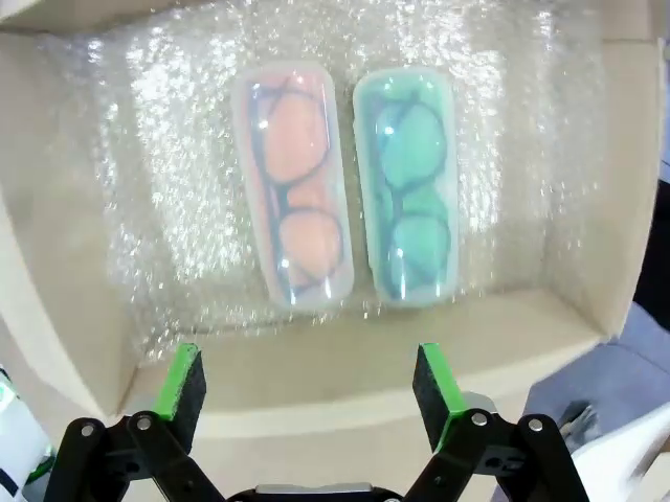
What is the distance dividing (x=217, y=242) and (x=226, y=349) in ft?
0.261

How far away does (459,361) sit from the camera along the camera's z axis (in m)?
0.233

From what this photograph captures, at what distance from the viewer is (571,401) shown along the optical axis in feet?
5.748

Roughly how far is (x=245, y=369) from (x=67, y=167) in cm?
18.0

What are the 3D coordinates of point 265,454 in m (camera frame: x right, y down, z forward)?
(-0.077, 0.214, 0.370)

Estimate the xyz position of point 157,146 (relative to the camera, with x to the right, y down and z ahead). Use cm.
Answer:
(-12.0, -7.5, 22.7)

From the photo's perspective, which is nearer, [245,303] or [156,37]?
[156,37]

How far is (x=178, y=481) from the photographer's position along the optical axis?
6.9 centimetres

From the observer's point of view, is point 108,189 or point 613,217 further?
point 108,189

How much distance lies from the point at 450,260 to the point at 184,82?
21.7cm

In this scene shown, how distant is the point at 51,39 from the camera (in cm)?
15.0

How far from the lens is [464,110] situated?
236mm

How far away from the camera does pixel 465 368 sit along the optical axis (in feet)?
0.746

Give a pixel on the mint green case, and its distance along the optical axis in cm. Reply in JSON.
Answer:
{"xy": [405, 204], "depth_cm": 23.6}

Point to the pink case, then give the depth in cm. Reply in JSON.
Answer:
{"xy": [294, 200], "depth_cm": 24.8}

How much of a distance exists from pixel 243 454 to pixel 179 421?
32.0cm

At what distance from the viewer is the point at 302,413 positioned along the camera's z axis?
0.715ft

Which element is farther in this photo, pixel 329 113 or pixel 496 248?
pixel 496 248

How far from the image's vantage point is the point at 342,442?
370 mm
